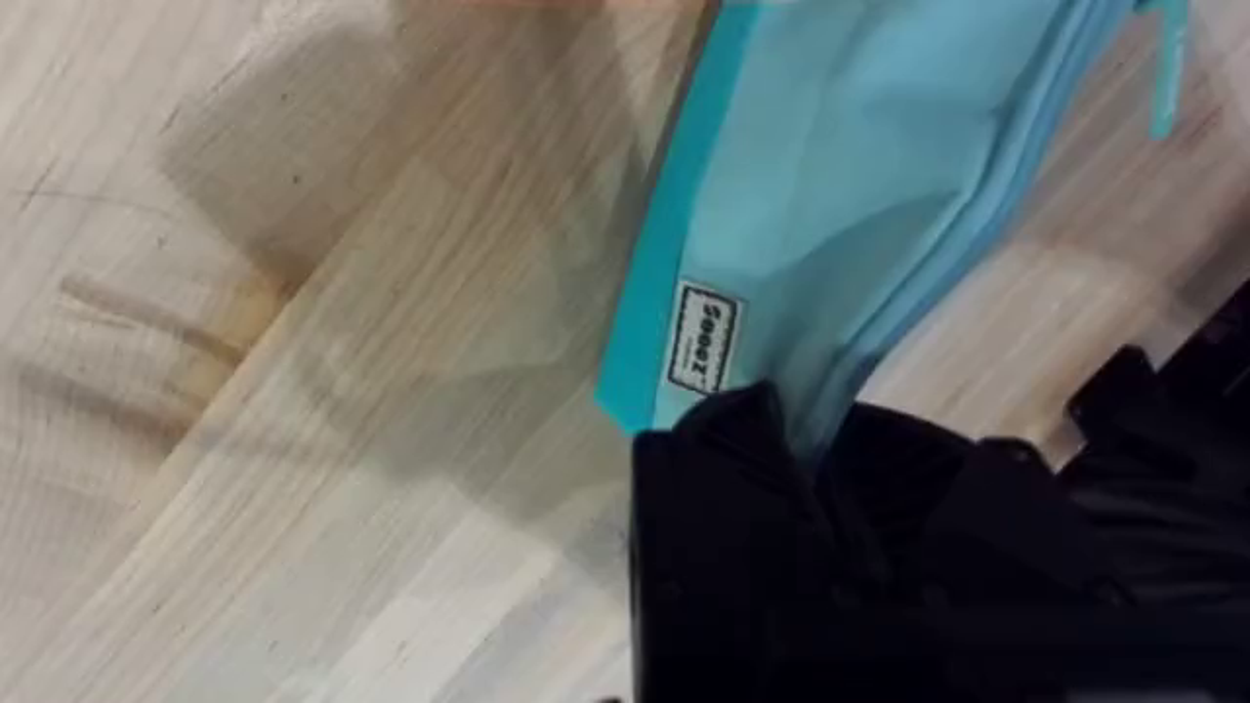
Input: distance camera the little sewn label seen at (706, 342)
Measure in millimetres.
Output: About 210 millimetres
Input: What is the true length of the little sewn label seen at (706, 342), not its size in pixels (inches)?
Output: About 1.2 inches
